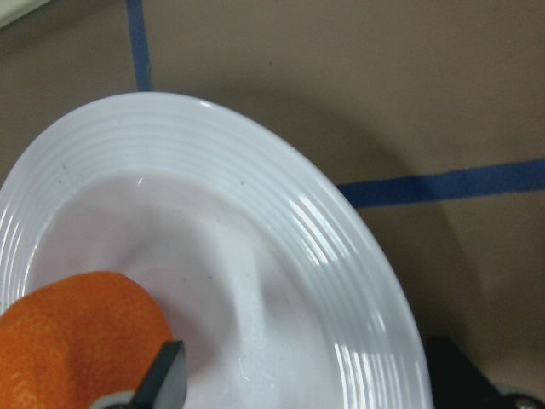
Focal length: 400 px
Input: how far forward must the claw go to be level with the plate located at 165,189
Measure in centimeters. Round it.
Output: 1 centimeter
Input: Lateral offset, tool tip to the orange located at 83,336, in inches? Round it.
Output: 3 inches left
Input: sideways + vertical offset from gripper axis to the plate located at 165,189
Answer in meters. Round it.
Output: 0.06 meters left, then 0.06 meters up
